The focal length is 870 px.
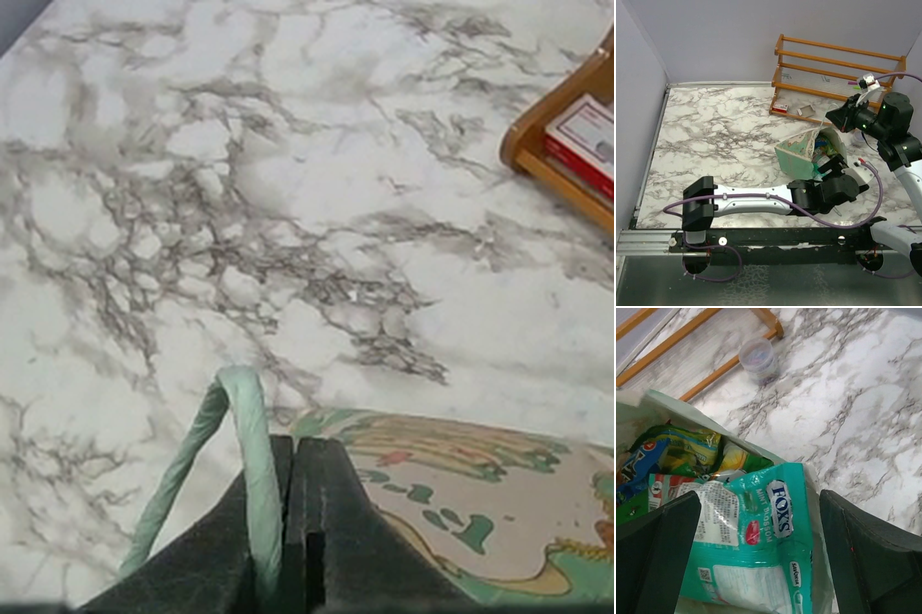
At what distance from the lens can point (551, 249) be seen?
0.54 metres

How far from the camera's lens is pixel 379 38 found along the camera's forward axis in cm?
67.2

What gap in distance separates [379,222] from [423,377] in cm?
12.0

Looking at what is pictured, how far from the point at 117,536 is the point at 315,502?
462 mm

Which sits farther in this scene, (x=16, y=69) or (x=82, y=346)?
(x=16, y=69)

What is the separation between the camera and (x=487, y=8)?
25.65 inches

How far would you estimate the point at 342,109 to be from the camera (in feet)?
2.13

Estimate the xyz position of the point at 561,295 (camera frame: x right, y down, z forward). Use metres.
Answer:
(0.154, -0.006, 0.518)

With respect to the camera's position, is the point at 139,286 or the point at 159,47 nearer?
the point at 139,286

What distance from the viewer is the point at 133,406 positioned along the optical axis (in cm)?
58.2

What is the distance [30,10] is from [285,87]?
323 millimetres

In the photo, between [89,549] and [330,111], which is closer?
[89,549]

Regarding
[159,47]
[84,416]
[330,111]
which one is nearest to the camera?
[84,416]

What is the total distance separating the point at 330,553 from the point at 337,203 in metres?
0.53

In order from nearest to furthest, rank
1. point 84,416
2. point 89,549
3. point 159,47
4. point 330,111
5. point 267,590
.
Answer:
point 267,590
point 89,549
point 84,416
point 330,111
point 159,47

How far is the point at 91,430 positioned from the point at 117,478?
4.4 cm

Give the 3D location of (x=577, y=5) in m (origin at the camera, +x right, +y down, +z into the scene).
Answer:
(0.195, -0.217, 0.625)

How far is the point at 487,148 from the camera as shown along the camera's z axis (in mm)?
588

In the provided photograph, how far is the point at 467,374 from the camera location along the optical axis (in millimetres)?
513

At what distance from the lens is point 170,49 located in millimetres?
746

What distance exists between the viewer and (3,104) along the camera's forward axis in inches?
30.85

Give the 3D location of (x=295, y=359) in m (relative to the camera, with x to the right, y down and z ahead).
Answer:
(-0.007, 0.034, 0.557)

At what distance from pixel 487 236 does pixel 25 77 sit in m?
0.47
